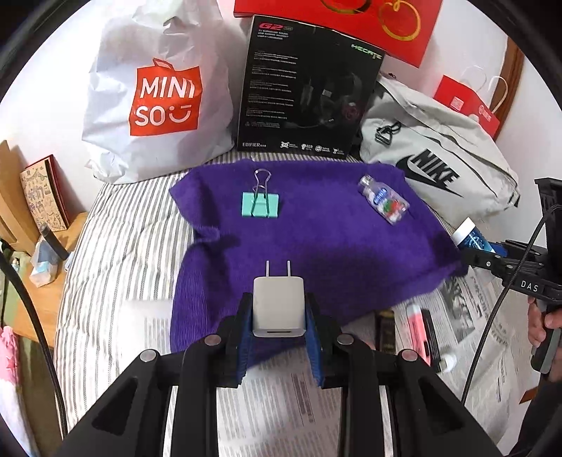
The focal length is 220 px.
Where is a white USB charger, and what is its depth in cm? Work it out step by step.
Location: (278, 295)
Edge pixels: (253, 298), (304, 298)
Span in the image = 304 - 253 = 51 px
True span ≈ 2.5 cm
Depth = focal length × true span / span in the image = 220 × 2.5 / 51 = 10.8 cm
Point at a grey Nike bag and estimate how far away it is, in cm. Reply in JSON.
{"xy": [451, 162], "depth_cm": 27.1}
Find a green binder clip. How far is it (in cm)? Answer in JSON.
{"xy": [258, 204], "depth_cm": 24.4}
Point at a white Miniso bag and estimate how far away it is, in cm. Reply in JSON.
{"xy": [158, 111], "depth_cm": 18.0}
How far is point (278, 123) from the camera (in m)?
0.307
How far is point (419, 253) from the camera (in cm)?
25.9
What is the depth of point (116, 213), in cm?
22.6
